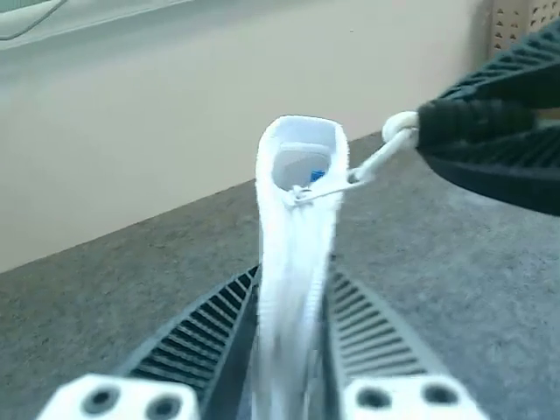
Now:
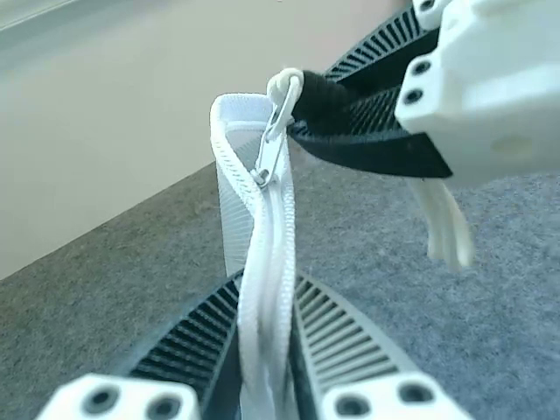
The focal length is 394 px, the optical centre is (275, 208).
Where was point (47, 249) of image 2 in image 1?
[90, 236]
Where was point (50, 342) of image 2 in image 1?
[80, 328]
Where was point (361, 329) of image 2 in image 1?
on the gripper
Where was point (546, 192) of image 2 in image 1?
out of view
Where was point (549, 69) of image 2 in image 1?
out of view
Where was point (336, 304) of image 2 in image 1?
on the gripper
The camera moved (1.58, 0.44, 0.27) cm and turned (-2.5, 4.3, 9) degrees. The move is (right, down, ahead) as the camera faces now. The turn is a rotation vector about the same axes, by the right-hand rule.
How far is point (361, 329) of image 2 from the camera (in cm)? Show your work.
Match in image 1: it moves with the camera, so can't triangulate
Depth ~ 9.3 cm
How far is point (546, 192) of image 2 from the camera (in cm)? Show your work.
Match in image 1: out of view, so can't triangulate
Depth ~ 37.5 cm
